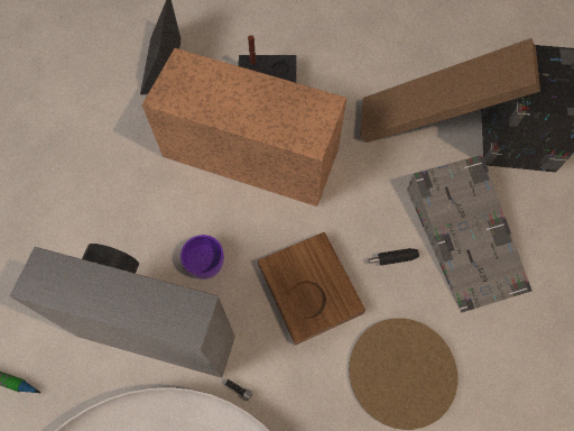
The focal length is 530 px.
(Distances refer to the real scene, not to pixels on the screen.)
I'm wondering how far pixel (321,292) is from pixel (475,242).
0.154m
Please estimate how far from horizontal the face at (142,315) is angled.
0 degrees
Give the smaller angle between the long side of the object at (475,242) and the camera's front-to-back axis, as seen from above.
17 degrees
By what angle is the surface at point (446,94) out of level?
38 degrees
